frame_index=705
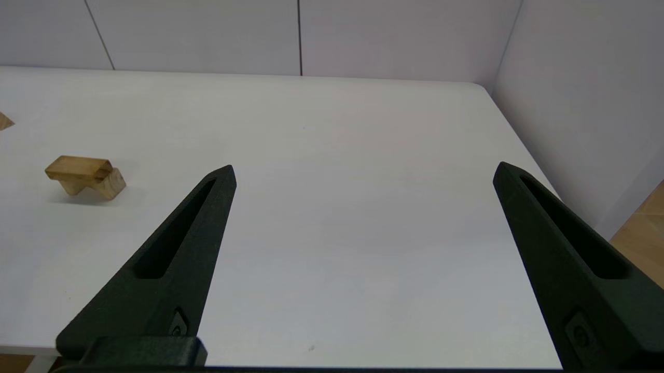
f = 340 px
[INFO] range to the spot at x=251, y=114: 58.0 cm.
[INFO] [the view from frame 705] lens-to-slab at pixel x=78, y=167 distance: 40.7 cm.
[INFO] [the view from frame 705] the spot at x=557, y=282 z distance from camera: 8.0 cm.
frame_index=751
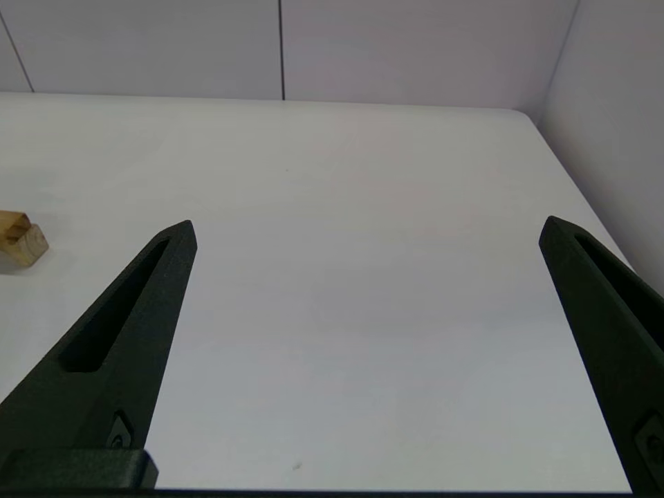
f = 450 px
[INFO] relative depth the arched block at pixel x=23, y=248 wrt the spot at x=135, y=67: -25.5 cm.
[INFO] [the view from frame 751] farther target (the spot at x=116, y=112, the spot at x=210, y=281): The spot at x=116, y=112.
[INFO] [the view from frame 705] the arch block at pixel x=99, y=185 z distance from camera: 40.6 cm.
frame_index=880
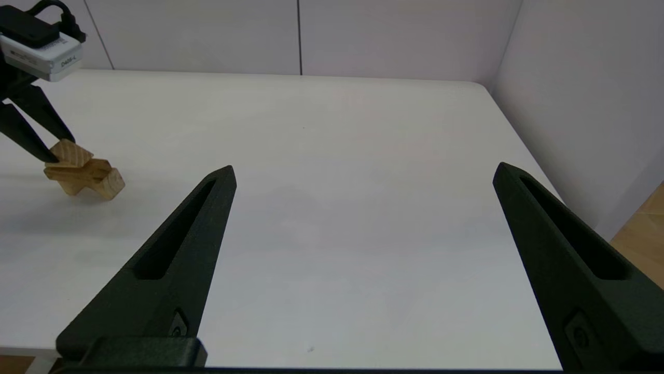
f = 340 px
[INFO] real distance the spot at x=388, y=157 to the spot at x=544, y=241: 42.0 cm.
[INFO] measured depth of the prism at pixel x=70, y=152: 38.9 cm.
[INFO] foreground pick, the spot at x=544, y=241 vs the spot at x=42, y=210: The spot at x=544, y=241.
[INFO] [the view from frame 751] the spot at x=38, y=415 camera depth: 6.3 cm.
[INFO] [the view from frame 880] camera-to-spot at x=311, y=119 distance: 56.9 cm.
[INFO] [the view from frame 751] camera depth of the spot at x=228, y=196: 50.2 cm.
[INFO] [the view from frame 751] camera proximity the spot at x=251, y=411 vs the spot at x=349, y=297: The spot at x=251, y=411.
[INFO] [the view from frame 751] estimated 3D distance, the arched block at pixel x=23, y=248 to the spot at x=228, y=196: 21.7 cm.
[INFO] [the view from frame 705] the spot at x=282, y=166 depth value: 47.6 cm.
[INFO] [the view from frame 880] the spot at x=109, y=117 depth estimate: 57.3 cm.
